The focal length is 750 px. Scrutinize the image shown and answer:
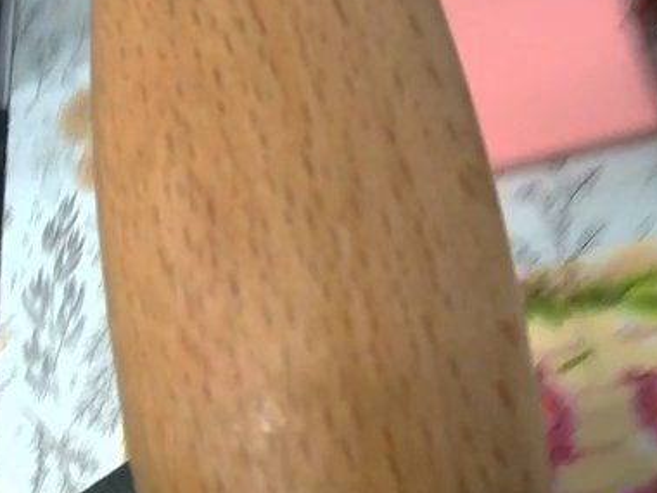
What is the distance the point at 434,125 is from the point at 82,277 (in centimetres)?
31.8

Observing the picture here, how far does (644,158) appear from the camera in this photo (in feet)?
0.969

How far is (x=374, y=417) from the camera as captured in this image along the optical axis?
0.208ft

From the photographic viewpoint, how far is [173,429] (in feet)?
0.219

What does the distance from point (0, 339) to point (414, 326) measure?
1.127ft

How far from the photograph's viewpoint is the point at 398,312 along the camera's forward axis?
67 mm

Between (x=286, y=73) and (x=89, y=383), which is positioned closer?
(x=286, y=73)

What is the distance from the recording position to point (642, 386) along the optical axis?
25.3 cm

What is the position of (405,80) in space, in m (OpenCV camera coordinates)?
(0.008, -0.016, 0.076)

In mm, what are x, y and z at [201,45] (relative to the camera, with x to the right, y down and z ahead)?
(-13, -20, 75)

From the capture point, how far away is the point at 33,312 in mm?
364

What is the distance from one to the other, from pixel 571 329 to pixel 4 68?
37.4cm

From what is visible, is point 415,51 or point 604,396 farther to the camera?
point 604,396

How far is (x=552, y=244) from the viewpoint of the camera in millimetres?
291

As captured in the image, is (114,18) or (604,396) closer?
(114,18)

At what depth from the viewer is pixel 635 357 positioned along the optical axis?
0.846ft

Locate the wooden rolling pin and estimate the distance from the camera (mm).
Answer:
(298, 215), 68 mm
